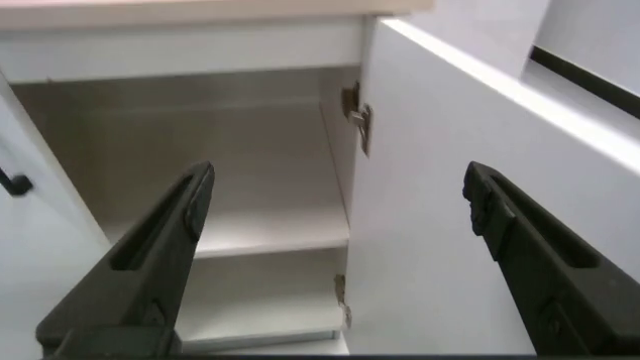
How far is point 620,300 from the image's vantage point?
0.220ft

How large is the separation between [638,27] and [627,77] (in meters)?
0.190

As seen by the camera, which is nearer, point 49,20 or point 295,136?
point 49,20

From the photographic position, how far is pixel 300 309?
0.711 m

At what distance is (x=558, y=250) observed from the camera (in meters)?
0.086

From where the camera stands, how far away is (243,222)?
54.1cm

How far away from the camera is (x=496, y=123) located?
0.539ft

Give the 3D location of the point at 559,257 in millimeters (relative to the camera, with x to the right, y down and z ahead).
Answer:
(57, 19, 79)

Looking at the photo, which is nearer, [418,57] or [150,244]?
[150,244]

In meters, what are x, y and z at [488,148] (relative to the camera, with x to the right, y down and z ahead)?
(0.087, -0.016, 0.171)

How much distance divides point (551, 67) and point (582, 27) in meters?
0.221

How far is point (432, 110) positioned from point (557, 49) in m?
1.982

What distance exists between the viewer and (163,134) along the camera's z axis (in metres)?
0.720

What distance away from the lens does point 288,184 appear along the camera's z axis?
0.608m

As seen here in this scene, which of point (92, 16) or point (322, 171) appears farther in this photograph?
point (322, 171)

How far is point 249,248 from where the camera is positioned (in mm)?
507

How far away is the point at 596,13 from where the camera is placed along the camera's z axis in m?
1.474

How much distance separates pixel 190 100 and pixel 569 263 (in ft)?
2.666

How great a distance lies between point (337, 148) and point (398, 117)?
11.83 inches

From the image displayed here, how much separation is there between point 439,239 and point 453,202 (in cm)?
3.8

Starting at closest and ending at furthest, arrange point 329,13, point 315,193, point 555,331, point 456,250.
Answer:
point 555,331
point 456,250
point 329,13
point 315,193

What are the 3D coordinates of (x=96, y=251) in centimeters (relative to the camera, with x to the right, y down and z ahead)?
(-31.2, 10.0, 45.3)

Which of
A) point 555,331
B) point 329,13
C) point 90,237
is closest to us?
point 555,331
